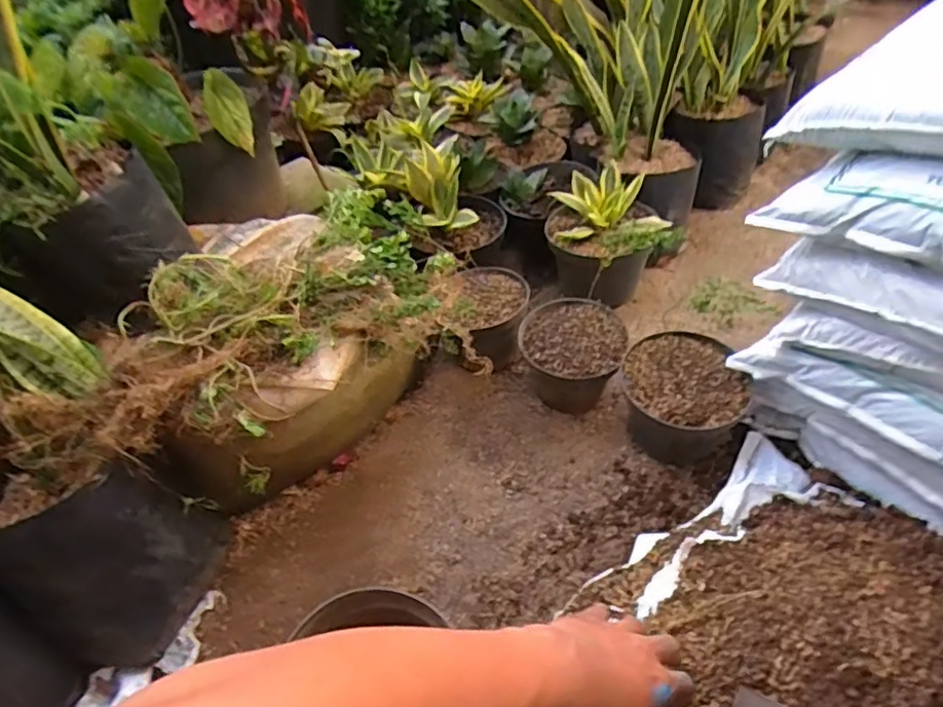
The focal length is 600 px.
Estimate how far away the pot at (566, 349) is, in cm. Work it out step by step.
Endpoints: (572, 298), (572, 415)
True size ≈ 16.9 cm
Apparent size = 415 - 298 = 117 px
Distance from the camera = focal length * true size / apparent size = 600 * 16.9 / 117 = 86.7 cm
